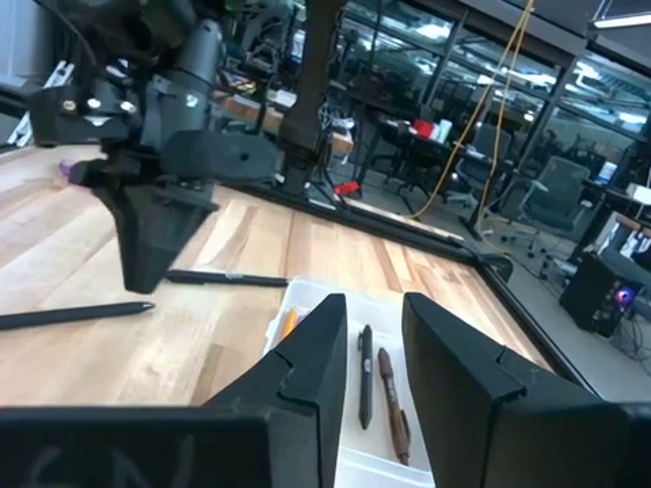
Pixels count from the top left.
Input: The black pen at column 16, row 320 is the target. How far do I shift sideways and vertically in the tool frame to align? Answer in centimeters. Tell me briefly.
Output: The gripper should go 24.3cm left and 10.7cm down.
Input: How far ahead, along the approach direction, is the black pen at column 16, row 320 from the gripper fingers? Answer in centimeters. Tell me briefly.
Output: 17.5cm or so.
